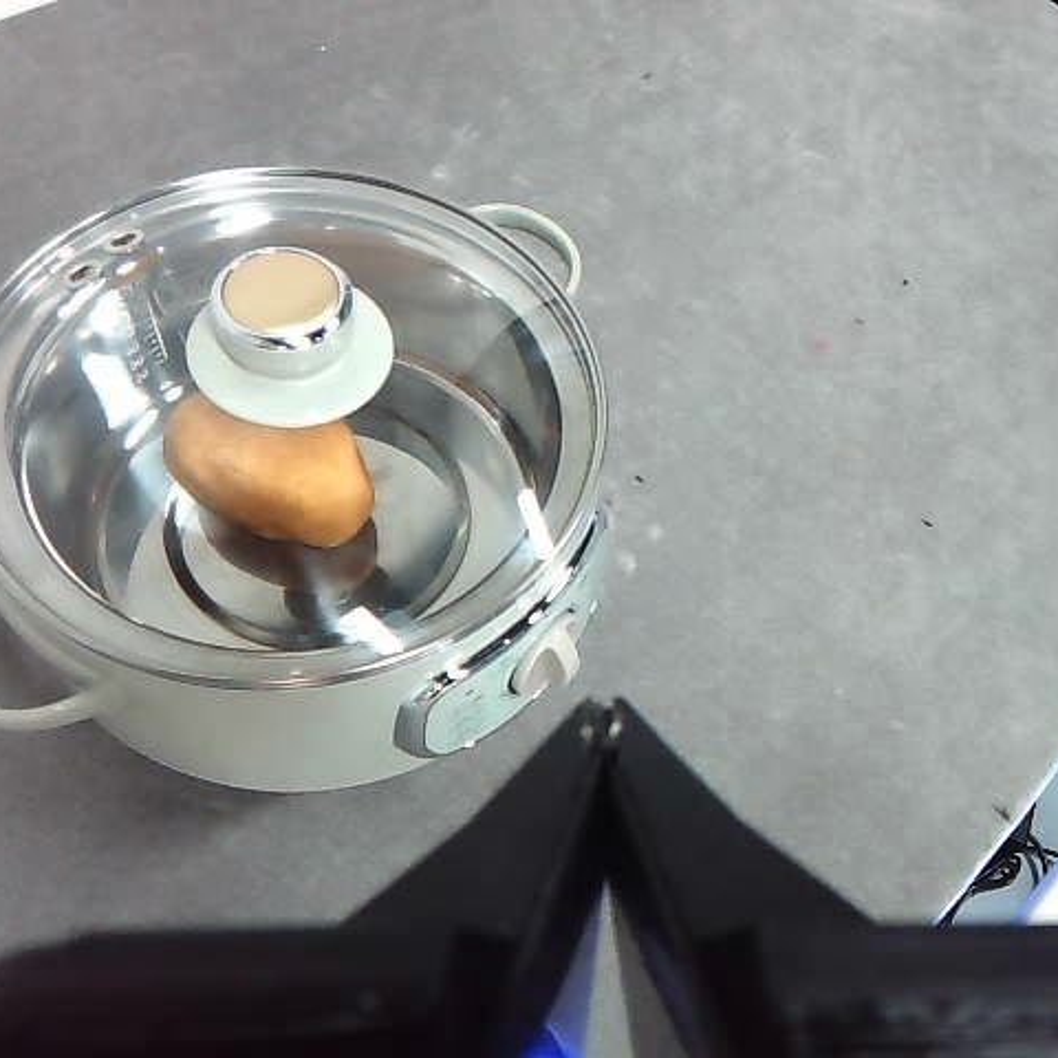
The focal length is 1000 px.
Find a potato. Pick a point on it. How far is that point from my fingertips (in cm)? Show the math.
Where the fingertips would meet: at (601, 732), depth ≈ 13.3 cm
Potato: at (272, 472), depth ≈ 40.2 cm
Ahead = object depth − fingertip depth = 40.2 − 13.3 = 26.9 cm
Right of the fingertips ≈ -13.2 cm
Down from the fingertips ≈ -5.0 cm
Total distance = √(ahead² + right² + down²) = √(26.9² + (-13.2)² + (-5.0)²) = 30.4 cm
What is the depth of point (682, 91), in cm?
72.7
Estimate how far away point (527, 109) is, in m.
0.695
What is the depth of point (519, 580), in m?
0.365
